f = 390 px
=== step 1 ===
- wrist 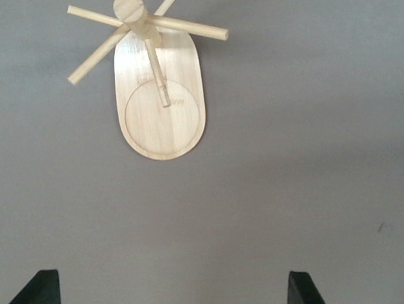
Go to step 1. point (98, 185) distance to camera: 64.2 cm
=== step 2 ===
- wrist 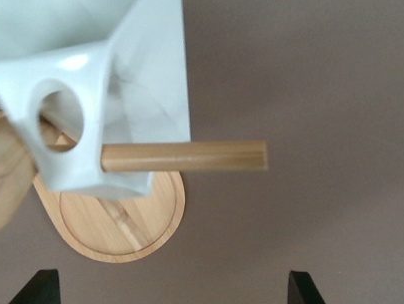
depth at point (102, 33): 16.9 cm
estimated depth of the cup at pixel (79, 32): 16.5 cm
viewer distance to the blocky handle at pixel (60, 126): 13.6 cm
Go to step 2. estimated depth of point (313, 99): 43.5 cm
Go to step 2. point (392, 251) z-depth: 51.4 cm
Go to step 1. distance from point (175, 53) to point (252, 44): 12.3 cm
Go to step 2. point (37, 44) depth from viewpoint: 15.3 cm
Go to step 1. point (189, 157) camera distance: 64.0 cm
